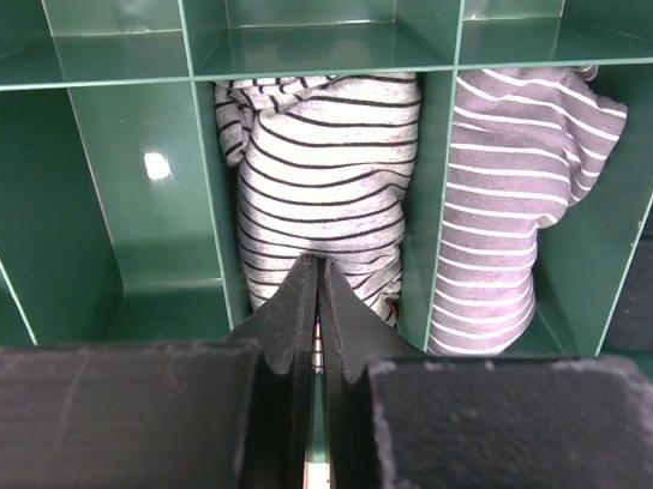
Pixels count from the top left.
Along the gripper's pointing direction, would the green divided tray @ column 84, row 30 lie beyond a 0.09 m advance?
No
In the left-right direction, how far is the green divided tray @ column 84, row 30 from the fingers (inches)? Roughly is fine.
Left: 3 in
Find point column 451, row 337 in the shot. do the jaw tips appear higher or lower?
Higher
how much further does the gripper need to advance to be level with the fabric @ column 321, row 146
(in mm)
About 12 mm
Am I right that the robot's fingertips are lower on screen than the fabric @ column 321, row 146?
Yes
